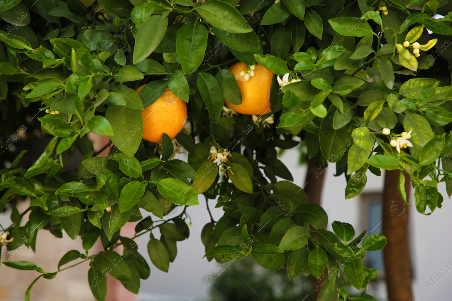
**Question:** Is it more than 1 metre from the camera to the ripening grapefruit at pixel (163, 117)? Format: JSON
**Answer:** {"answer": false}

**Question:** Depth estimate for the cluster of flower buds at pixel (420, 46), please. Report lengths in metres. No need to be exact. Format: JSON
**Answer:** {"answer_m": 0.66}

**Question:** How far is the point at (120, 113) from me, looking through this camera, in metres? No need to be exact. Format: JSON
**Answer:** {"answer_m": 0.68}

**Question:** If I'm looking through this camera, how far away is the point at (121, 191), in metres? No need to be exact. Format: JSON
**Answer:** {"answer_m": 0.67}

